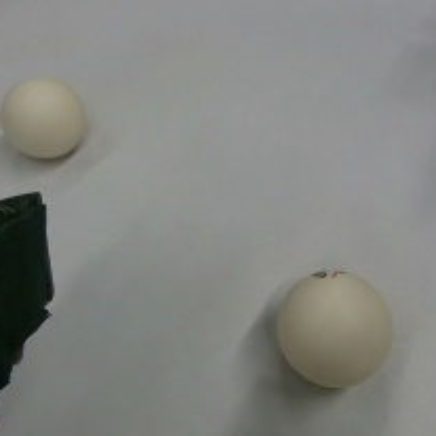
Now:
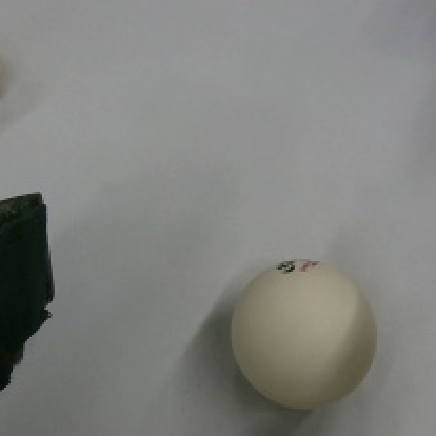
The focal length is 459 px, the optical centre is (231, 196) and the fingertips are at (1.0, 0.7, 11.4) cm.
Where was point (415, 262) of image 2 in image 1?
[428, 278]
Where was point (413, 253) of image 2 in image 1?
[426, 271]
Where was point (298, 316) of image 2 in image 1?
[330, 309]
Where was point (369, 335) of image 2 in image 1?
[387, 327]
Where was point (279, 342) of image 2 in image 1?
[315, 329]
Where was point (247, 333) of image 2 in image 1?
[289, 326]
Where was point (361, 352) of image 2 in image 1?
[380, 339]
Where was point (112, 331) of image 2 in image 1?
[177, 330]
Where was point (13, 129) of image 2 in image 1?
[92, 172]
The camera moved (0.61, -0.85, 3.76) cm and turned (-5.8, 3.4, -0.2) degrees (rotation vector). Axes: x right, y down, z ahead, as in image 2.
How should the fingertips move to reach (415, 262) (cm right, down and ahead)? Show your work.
In image 1: (428, 278)
Lens distortion: small
Without the rotation = (428, 278) rotated by (5.8, -3.4, 0.2) degrees = (394, 230)
Disparity in y = 230 - 262 = -32 px
Pixels from centre = 230 - 196 = 34 px
Depth = (focal length × move down - pixels from centre × move ahead) / disparity = (459 × (-0.85) - 34 × 3.76) / (-32) = (-390.15 - 127.84) / (-32) = -517.99 / (-32) = 16.2 cm
Right of the camera = (x - centre x) × depth / focal length = (415 - 231) × 16.2 / 459 = 6.5 cm
Down from the camera = (y - centre y) × depth / focal length = (262 - 196) × 16.2 / 459 = 2.3 cm
Offset = (right, down, depth) - fingertips = (6.5, 2.3, 16.2) - (1.0, 0.7, 11.4) = (5.5, 1.6, 4.8) cm
Between the fingers? no
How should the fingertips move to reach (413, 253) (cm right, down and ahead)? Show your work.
In image 1: (426, 271)
Lens distortion: small
Without the rotation = (426, 271) rotated by (5.8, -3.4, 0.2) degrees = (392, 223)
Disparity in y = 223 - 253 = -30 px
Pixels from centre = 223 - 196 = 27 px
Depth = (focal length × move down - pixels from centre × move ahead) / disparity = (459 × (-0.85) - 27 × 3.76) / (-30) = (-390.15 - 101.52) / (-30) = -491.67 / (-30) = 16.4 cm
Right of the camera = (x - centre x) × depth / focal length = (413 - 231) × 16.4 / 459 = 6.5 cm
Down from the camera = (y - centre y) × depth / focal length = (253 - 196) × 16.4 / 459 = 2.0 cm
Offset = (right, down, depth) - fingertips = (6.5, 2.0, 16.4) - (1.0, 0.7, 11.4) = (5.5, 1.3, 5.0) cm
Between the fingers? no
